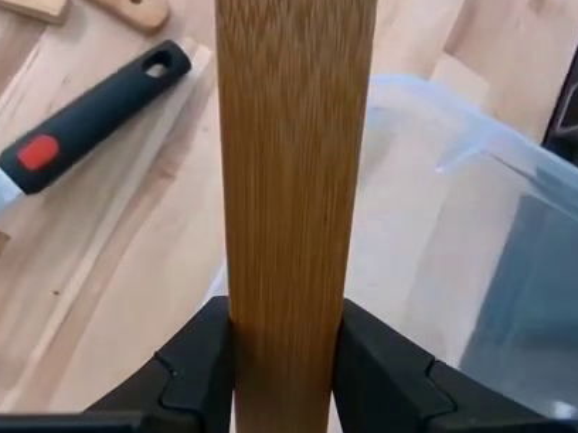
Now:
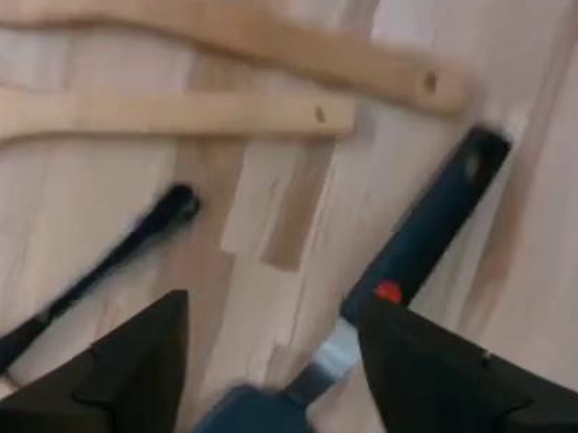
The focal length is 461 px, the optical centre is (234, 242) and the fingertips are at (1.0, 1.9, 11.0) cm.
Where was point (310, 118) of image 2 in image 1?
out of view
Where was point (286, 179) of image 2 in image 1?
out of view
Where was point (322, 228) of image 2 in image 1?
[13, 99]
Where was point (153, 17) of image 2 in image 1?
out of view
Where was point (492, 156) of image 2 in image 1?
[171, 64]
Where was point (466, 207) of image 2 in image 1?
[143, 99]
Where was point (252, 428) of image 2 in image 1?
out of view
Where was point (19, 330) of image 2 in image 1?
out of view
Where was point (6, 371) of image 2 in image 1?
out of view
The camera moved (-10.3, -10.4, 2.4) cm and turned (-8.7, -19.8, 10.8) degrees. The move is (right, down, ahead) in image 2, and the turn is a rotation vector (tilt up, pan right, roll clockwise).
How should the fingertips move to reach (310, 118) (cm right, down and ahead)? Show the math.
In image 1: out of view, so can't triangulate
Estimated depth ≈ 25.5 cm
Right of the camera = (x - centre x) · depth / focal length = (310 - 234) · 25.5 / 461 = 4.2 cm
Down from the camera = (y - centre y) · depth / focal length = (118 - 242) · 25.5 / 461 = -6.9 cm
Offset = (right, down, depth) - fingertips = (4.2, -6.9, 25.5) - (1.0, 1.9, 11.0) = (3.2, -8.8, 14.5) cm
If I closed now, would that point be between the fingertips? no
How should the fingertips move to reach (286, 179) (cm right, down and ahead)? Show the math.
In image 1: out of view, so can't triangulate
Estimated depth ≈ 26.6 cm
Right of the camera = (x - centre x) · depth / focal length = (286 - 234) · 26.6 / 461 = 3.0 cm
Down from the camera = (y - centre y) · depth / focal length = (179 - 242) · 26.6 / 461 = -3.6 cm
Offset = (right, down, depth) - fingertips = (3.0, -3.6, 26.6) - (1.0, 1.9, 11.0) = (2.0, -5.5, 15.6) cm
If I closed now, would that point be between the fingertips? no
